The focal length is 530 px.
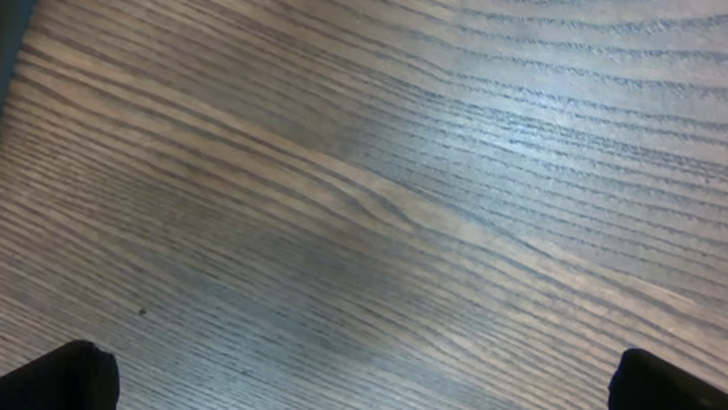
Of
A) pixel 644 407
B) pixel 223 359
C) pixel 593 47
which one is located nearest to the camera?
pixel 644 407

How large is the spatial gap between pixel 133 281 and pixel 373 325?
4.26 inches

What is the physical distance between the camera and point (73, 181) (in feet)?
0.741

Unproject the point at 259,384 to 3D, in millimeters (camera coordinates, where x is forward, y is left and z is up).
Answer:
(239, 47, -81)

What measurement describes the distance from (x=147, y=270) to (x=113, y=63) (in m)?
0.090

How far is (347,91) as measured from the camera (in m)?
0.218

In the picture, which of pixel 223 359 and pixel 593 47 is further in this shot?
pixel 223 359

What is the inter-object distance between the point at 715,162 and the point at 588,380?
0.356ft

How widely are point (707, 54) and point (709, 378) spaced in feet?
0.463

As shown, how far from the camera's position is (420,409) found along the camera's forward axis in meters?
0.239

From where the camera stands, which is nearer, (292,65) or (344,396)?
(292,65)

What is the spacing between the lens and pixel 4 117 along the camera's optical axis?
0.222m

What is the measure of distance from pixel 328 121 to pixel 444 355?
0.376 feet

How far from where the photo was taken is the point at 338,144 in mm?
222

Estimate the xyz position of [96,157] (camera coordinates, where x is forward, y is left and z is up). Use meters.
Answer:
(0.224, 0.116, 0.021)

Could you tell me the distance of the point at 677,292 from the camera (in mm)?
229

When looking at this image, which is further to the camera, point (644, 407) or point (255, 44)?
point (255, 44)

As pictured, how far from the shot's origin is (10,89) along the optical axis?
0.220 m

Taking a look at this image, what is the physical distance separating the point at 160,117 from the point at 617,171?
195mm

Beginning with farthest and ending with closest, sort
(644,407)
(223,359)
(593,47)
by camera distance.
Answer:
(223,359)
(593,47)
(644,407)

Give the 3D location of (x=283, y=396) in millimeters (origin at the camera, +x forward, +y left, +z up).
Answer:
(239, 37, -86)

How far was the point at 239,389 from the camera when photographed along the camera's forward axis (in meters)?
0.239

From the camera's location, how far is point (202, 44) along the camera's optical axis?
216mm
